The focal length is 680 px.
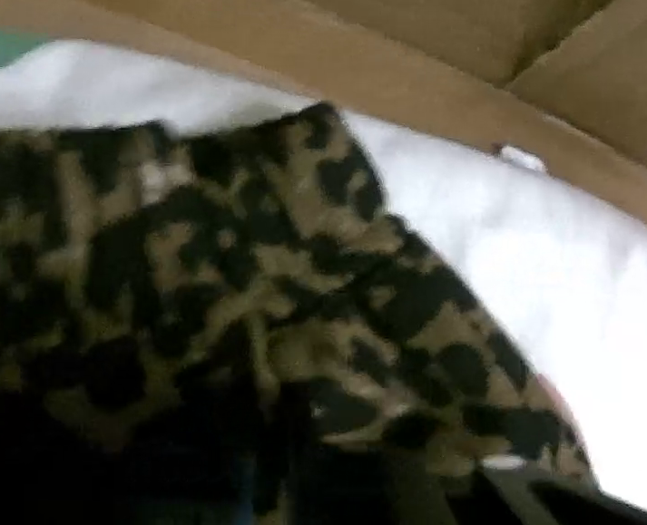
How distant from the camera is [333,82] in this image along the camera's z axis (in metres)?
0.223

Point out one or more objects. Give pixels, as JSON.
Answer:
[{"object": "garment", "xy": [83, 307]}]

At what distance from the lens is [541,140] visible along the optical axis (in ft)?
0.781

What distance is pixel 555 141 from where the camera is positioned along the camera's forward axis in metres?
0.239

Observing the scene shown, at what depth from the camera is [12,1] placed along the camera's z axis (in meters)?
0.204

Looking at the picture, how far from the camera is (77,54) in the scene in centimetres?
18.9

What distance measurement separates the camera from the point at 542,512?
0.269 feet

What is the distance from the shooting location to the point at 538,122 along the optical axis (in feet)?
0.787
